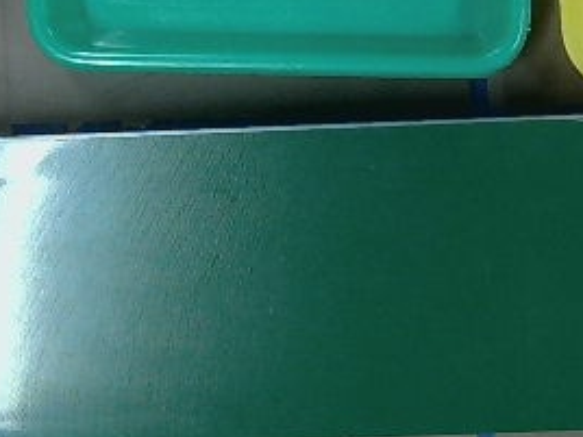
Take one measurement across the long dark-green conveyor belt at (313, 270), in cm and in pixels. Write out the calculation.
Physical size ≈ 14.7 cm
Edges: (308, 128), (319, 436)
Apparent size = √((319 - 308)² + (436 - 128)²) = 308 px
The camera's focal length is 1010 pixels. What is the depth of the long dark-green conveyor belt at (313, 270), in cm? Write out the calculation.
Distance from the camera = focal length · physical size / apparent size = 1010 · 14.7 / 308 = 48.2 cm
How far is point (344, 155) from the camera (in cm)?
46.8
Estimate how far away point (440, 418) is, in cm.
48.0
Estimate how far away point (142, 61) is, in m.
0.51
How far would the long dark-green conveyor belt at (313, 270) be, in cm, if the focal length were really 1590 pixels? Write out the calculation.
Distance from the camera = focal length · physical size / apparent size = 1590 · 14.7 / 308 = 75.9 cm
